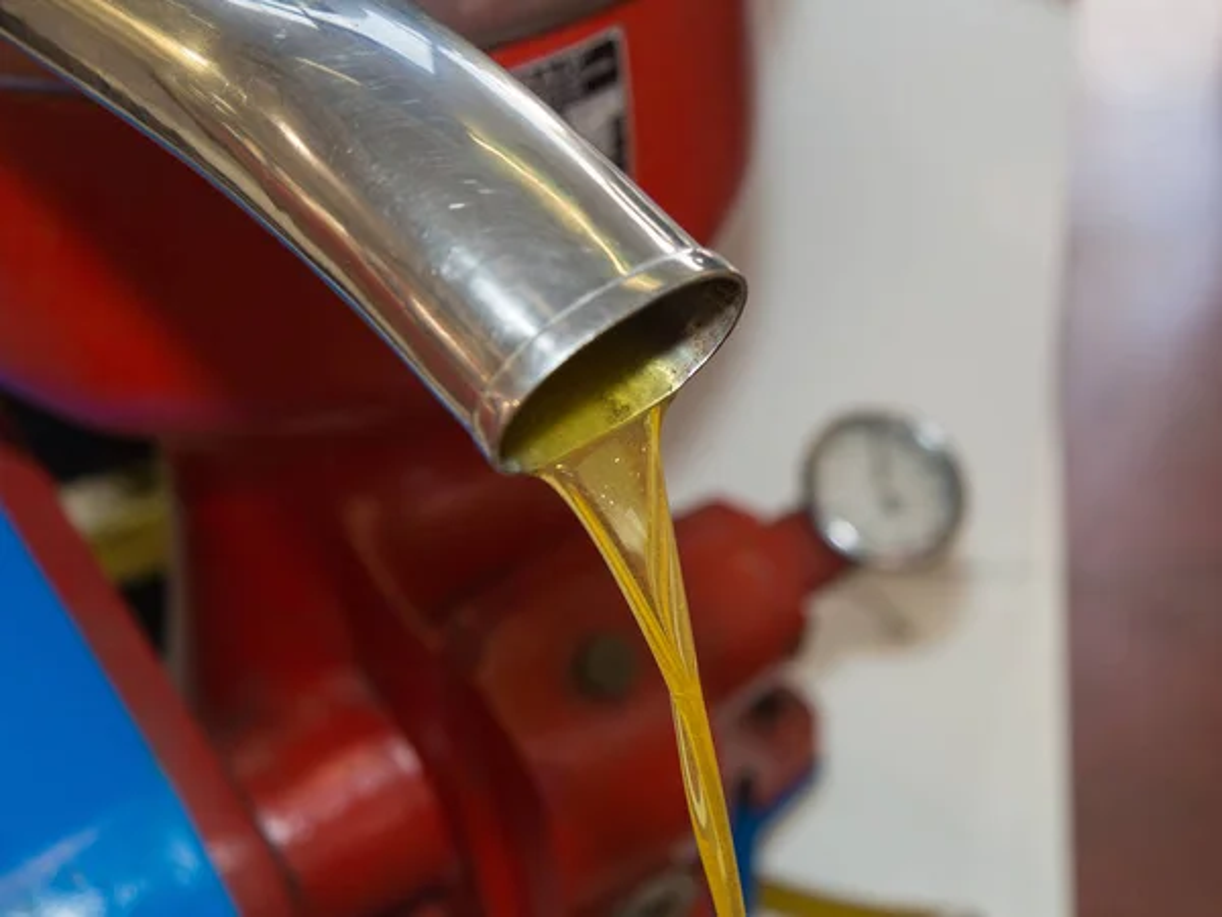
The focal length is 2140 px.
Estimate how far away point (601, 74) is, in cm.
52.8
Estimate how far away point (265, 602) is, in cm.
62.9
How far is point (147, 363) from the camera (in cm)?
54.1
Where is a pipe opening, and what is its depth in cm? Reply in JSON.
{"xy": [624, 371], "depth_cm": 42.6}
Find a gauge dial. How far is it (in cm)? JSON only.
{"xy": [884, 490], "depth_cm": 69.4}
